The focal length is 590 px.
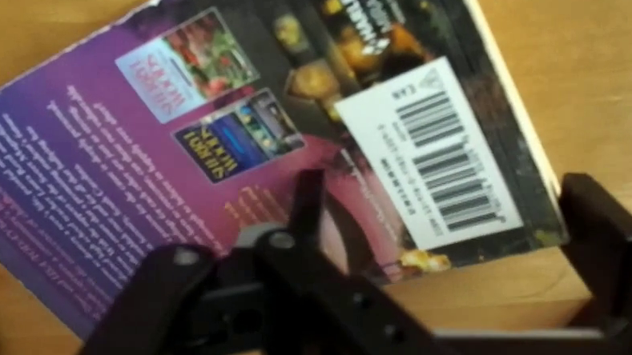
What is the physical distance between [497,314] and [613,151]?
0.079 m

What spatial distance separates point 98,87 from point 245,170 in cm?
4.4

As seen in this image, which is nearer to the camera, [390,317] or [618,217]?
[390,317]

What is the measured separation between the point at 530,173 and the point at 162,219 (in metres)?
0.105

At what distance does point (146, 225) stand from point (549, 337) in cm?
12.1

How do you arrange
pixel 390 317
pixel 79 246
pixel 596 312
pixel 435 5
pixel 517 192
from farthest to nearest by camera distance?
pixel 596 312, pixel 79 246, pixel 517 192, pixel 435 5, pixel 390 317

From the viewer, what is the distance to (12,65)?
18.8cm

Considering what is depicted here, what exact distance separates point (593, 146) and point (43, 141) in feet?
0.524

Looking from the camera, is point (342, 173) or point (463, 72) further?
point (342, 173)

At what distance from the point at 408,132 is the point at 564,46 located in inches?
2.02

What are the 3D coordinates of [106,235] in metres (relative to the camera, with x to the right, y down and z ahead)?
(-0.064, 0.017, 0.183)

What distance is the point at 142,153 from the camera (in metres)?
0.164

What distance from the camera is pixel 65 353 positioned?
10.96 inches

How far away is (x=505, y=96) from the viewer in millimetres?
139

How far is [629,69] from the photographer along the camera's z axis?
0.158 meters

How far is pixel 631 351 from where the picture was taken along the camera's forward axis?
93 millimetres

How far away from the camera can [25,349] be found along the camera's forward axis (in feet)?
0.926

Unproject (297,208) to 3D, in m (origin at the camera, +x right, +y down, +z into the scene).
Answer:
(-0.004, 0.007, 0.139)

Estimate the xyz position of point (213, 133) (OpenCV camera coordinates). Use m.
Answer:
(-0.027, -0.012, 0.158)

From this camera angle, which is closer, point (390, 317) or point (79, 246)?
point (390, 317)

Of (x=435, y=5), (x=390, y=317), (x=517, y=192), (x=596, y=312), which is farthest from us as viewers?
(x=596, y=312)

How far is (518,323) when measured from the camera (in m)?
0.223

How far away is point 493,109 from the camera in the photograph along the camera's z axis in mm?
141
